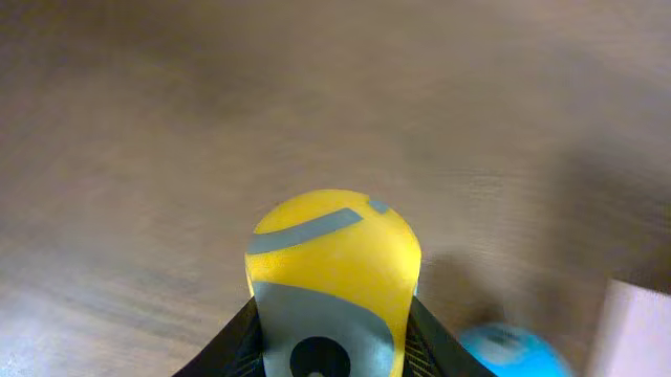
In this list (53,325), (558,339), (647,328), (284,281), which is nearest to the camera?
(284,281)

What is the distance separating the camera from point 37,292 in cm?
18.8

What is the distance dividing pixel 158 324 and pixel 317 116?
0.514ft

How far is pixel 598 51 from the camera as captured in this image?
25.0 cm

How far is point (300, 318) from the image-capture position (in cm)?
7.4

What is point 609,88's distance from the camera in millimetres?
251

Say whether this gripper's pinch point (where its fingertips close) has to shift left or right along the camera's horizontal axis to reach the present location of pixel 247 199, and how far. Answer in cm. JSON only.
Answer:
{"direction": "left", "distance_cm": 5.3}

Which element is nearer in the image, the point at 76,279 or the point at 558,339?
the point at 76,279

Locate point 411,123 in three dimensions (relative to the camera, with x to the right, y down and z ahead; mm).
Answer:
(50, -44, 226)

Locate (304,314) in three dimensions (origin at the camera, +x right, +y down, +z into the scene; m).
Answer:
(-0.007, 0.027, 0.074)

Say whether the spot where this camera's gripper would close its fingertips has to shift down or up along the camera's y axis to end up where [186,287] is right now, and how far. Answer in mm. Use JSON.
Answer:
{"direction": "down", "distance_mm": 25}

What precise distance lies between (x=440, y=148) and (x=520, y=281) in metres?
0.11

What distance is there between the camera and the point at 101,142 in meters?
0.20

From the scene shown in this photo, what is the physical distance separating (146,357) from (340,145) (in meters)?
0.17

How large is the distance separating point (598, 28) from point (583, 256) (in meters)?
0.17

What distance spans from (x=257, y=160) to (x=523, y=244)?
19.2 cm

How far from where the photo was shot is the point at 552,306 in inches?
9.57

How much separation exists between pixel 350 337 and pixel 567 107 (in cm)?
25.5

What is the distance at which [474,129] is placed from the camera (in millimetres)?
234

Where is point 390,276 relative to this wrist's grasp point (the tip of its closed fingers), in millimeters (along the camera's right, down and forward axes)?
(13, -13, -16)

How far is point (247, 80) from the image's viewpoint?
0.685ft

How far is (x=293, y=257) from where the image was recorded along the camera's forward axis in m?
0.08

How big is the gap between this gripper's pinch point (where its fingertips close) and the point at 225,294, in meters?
0.13

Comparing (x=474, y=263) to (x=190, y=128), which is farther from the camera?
(x=474, y=263)

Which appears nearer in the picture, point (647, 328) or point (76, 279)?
point (76, 279)

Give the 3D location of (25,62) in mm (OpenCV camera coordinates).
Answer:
(-174, -71, 189)

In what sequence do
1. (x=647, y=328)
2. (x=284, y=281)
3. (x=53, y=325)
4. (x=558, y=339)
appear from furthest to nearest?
(x=558, y=339)
(x=647, y=328)
(x=53, y=325)
(x=284, y=281)
